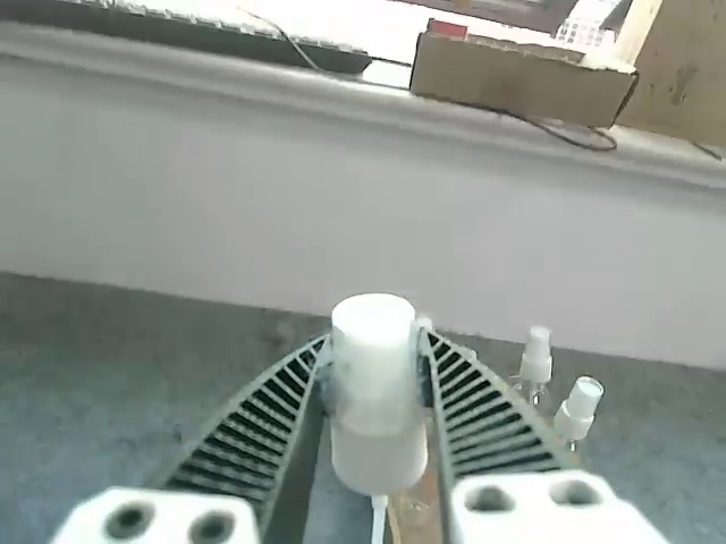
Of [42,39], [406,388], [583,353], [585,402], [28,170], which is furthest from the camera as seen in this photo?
[583,353]

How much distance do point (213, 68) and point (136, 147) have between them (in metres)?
0.111

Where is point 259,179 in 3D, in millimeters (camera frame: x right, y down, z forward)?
(-100, -90, 500)

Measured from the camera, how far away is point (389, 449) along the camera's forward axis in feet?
0.417

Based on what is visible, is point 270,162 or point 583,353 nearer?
point 270,162

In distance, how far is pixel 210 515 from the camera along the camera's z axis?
0.074 metres

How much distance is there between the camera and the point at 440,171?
1.654ft

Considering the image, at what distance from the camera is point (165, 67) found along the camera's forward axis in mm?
441

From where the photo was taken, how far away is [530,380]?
38.4 centimetres

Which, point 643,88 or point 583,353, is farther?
point 583,353

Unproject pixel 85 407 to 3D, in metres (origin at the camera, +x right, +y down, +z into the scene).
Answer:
(-0.226, 0.111, 0.421)

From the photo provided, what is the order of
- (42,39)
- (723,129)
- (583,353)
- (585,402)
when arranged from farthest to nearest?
(583,353)
(723,129)
(42,39)
(585,402)

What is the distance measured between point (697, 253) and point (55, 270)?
0.689m

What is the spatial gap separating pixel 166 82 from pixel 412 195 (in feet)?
0.814

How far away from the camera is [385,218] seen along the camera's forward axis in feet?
1.725

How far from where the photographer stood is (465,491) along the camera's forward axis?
0.076 metres

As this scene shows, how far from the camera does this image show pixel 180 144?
48.2 centimetres

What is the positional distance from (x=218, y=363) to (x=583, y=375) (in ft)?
1.319

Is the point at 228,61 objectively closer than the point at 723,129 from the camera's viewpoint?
Yes

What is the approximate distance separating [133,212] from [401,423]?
0.463 metres

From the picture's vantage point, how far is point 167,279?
550mm

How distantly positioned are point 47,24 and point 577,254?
55.6cm

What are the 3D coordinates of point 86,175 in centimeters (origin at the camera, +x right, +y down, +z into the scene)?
(-26.3, -9.2, 49.2)
